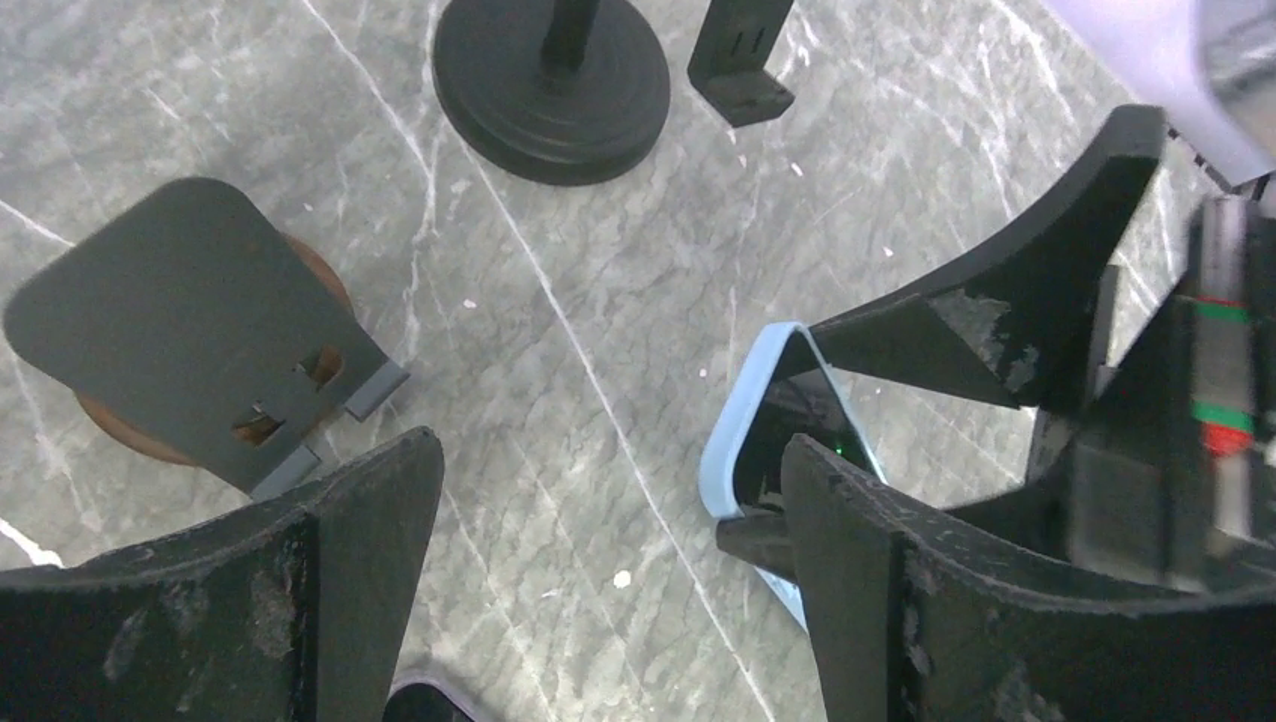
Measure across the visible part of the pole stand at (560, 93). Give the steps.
Actual span ≈ 10.9 cm
Opposite edges: (437, 93), (670, 93)
Apparent span = 670 - 437 = 233 px
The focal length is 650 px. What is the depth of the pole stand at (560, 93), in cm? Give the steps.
Depth = focal length * actual span / apparent span = 650 * 10.9 / 233 = 30.4 cm
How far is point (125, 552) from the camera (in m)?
0.08
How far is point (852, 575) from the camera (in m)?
0.10
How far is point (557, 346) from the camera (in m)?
0.28
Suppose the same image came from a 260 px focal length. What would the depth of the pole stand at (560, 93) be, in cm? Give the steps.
Depth = focal length * actual span / apparent span = 260 * 10.9 / 233 = 12.2 cm
